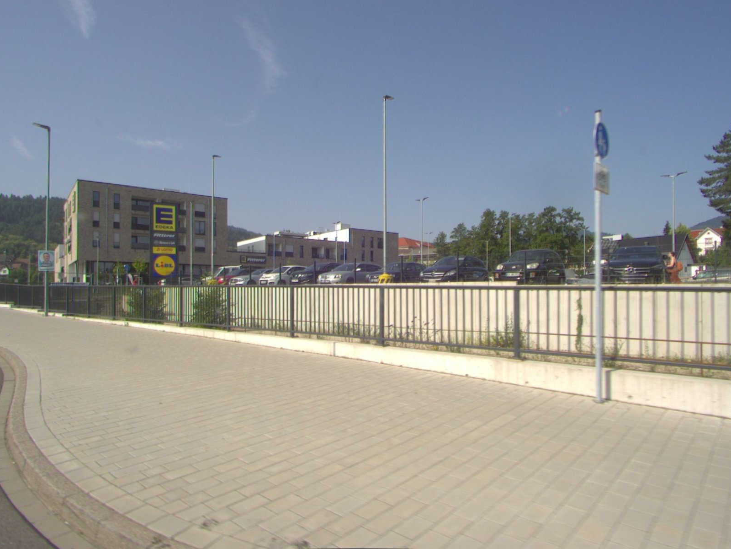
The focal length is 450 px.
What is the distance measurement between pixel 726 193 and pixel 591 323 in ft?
220

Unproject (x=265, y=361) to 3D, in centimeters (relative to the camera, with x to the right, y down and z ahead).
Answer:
(-176, 148, 784)

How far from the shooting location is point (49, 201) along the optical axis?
1947cm

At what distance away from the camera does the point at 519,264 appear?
15433 millimetres

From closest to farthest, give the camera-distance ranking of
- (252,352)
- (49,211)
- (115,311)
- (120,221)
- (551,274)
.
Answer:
(252,352), (551,274), (115,311), (49,211), (120,221)

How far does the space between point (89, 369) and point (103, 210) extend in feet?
248

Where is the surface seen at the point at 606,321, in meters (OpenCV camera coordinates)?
(7.11, 1.35, 13.38)

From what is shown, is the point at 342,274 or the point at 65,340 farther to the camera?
the point at 342,274

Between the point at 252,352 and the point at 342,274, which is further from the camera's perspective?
the point at 342,274

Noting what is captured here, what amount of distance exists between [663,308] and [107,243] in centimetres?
7771

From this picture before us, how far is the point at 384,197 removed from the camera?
19.6 metres

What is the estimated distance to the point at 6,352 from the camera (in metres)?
9.08

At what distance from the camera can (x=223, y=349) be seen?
920 centimetres

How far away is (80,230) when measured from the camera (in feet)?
229

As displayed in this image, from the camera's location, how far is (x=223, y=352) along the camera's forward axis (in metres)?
8.87

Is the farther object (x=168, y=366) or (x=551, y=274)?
(x=551, y=274)

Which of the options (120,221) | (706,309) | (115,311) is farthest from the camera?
(120,221)

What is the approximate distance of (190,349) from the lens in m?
9.19

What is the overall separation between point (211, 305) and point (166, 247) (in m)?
23.7

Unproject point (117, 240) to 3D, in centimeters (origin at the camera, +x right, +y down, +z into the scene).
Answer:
(-4067, -536, 7288)

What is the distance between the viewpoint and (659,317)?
1272 centimetres

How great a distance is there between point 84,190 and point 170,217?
128 ft

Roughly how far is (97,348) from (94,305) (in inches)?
350
